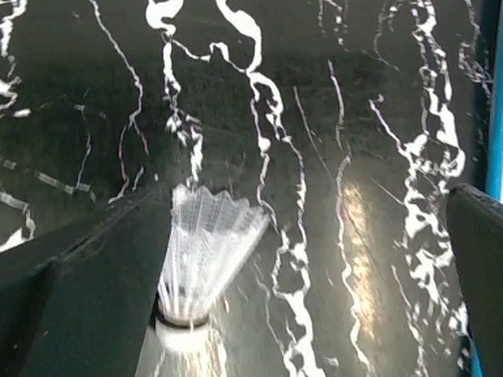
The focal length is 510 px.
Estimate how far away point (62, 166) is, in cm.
24.8
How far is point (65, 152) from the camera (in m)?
0.249
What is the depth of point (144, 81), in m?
0.267
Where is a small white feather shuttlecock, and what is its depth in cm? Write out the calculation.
Pixel: (217, 229)
Endpoints: (199, 344), (223, 192)
Apparent size = √((223 - 199)² + (344 - 192)²) = 154 px
Actual size ≈ 8.4 cm
Distance = focal length · actual size / apparent size = 510 · 8.4 / 154 = 27.8 cm
